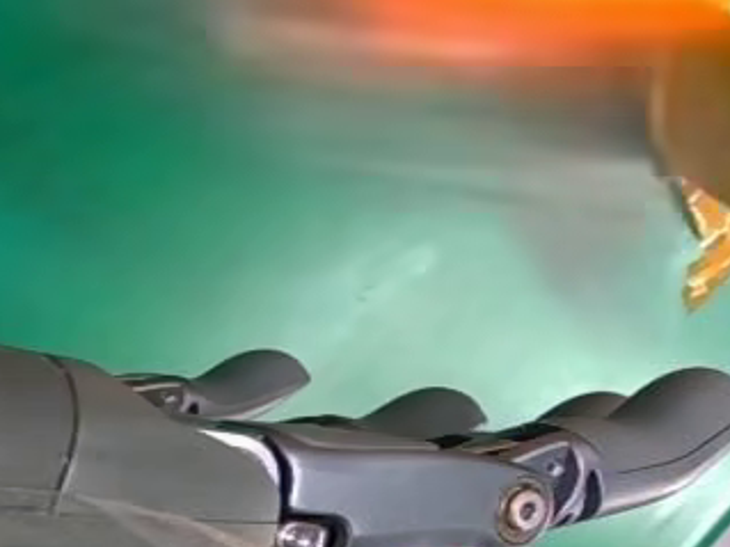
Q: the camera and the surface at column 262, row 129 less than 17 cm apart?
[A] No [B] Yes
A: [B] Yes
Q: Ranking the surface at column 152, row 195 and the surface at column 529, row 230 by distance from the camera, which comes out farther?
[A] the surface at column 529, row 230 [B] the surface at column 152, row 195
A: [A] the surface at column 529, row 230
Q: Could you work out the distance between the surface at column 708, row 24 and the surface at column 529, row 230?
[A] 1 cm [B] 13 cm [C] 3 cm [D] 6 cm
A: [C] 3 cm
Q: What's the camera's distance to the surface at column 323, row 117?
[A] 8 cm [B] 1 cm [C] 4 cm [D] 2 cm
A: [A] 8 cm
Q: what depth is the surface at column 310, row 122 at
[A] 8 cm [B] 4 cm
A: [A] 8 cm
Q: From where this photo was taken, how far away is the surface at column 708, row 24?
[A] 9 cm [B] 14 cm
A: [A] 9 cm
